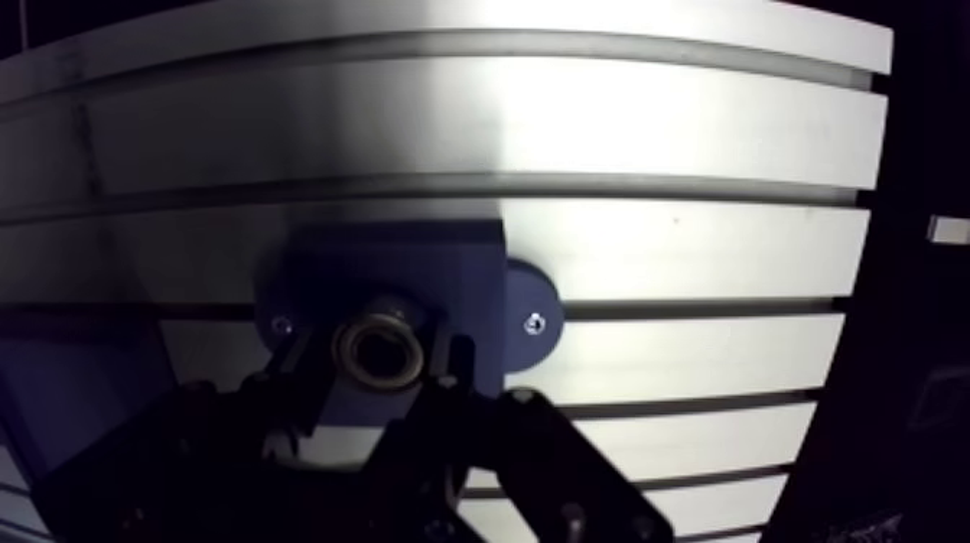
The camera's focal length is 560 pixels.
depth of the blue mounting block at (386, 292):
18 cm
